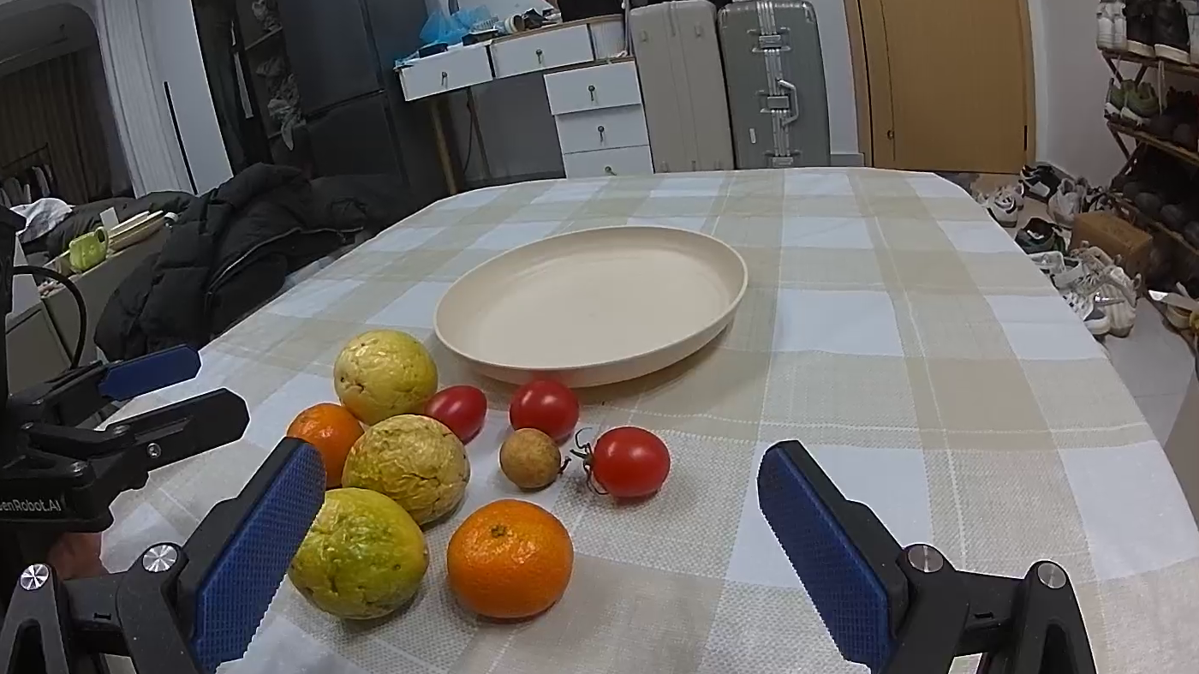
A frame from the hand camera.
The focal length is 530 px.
Looking at the small brown longan, how wide is it? Approx. 27 millimetres
Compare the depth of the cream plate and the yellow-green passion fruit; which is closer to the camera? The yellow-green passion fruit
In the actual world, the small brown longan seen at (x=531, y=459) is how far from the yellow-green passion fruit seen at (x=360, y=553)? Approx. 86 millimetres
